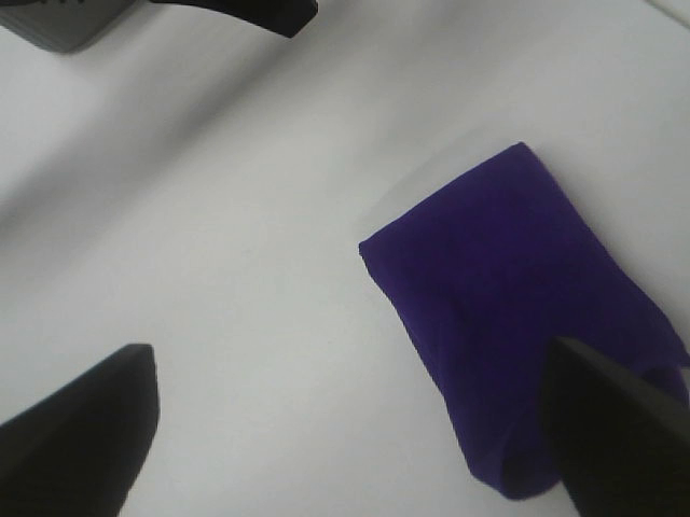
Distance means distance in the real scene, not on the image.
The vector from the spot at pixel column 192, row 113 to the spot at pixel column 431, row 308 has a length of 24.0 centimeters.
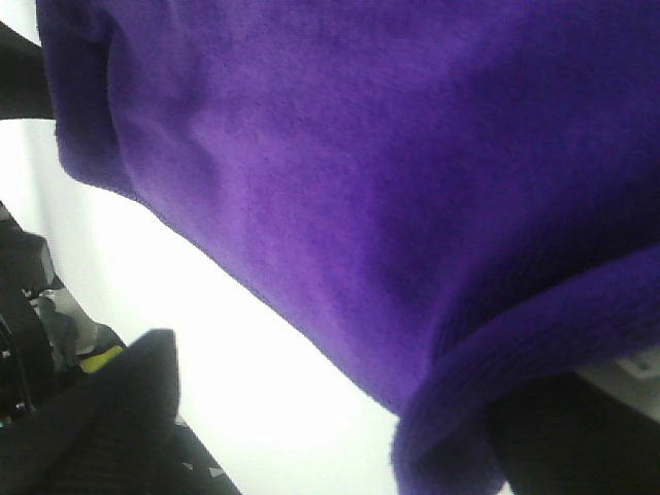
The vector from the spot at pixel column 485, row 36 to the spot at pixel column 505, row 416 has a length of 7.1 centimeters.
